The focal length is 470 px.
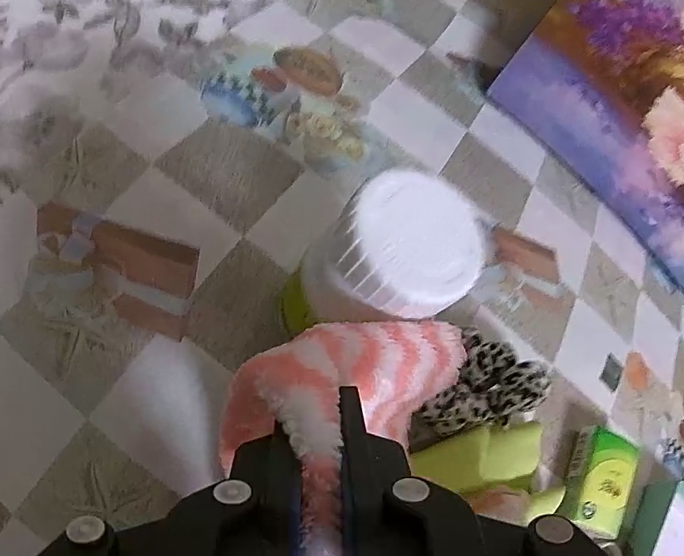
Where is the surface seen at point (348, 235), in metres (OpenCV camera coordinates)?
(0.002, -0.014, 0.150)

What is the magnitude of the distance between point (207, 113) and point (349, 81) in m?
0.110

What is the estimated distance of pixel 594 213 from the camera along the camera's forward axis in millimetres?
361

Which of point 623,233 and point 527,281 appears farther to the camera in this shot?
point 623,233

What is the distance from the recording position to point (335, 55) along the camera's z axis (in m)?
0.328

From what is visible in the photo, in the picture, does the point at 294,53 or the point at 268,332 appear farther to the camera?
the point at 294,53

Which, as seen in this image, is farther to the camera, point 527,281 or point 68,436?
point 527,281

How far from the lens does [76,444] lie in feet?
0.590

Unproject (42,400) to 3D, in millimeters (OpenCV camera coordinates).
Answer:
(-139, 57, 181)

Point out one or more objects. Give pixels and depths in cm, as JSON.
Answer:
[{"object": "fluffy pink-and-white striped sock", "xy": [352, 367], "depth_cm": 13.3}, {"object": "white ribbed lid", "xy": [409, 245], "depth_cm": 15.2}, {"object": "black-and-white spotted sock", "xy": [489, 383], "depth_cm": 22.8}, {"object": "folded lime-green cloth", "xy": [482, 455], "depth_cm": 22.7}, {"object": "green box", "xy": [608, 470], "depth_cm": 24.1}, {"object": "checkered tablecloth", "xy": [24, 367], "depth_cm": 18.2}]

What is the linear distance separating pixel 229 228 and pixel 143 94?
11.0 centimetres

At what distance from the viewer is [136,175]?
0.785 feet

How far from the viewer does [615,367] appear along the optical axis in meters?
0.304

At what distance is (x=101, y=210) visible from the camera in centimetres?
22.5

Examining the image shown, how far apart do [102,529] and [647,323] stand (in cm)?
40.6

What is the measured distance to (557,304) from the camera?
305 mm

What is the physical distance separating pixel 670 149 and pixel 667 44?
0.089 meters

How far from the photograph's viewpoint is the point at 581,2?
28.4cm
